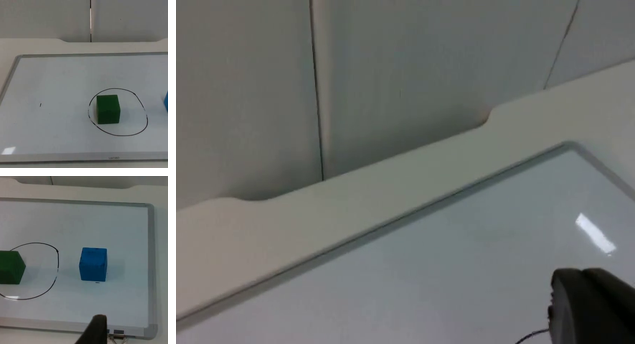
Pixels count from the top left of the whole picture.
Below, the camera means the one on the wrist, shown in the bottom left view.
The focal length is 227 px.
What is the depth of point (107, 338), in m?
0.394
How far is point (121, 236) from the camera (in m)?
0.549
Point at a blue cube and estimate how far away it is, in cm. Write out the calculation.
Position in the image: (93, 264)
Opposite edges: (92, 281), (94, 248)
Apparent span = sqrt((94 - 92)^2 + (281 - 248)^2) = 33 px
Real span ≈ 6.7 cm
Depth = focal length * real span / apparent span = 227 * 6.7 / 33 = 46.1 cm
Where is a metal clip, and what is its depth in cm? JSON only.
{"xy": [118, 337], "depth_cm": 39.4}
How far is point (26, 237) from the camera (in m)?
0.555
